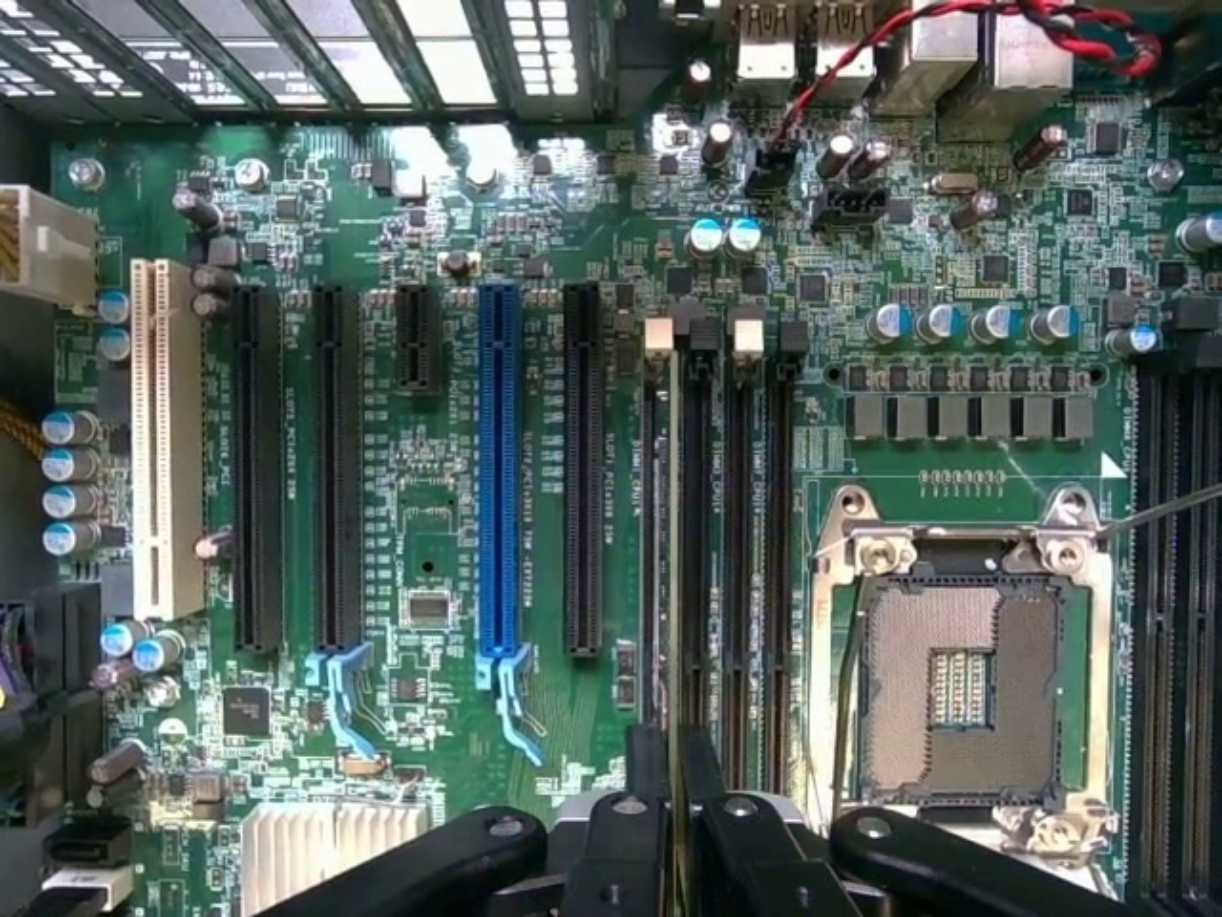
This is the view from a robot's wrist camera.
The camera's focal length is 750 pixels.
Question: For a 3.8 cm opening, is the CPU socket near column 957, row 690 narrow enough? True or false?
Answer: false

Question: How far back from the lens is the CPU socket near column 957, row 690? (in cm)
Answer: That's 18.9 cm.

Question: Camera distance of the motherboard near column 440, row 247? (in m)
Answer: 0.190 m, roughly.

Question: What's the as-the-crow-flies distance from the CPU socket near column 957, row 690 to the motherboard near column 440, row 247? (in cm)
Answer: Close to 17.3 cm.

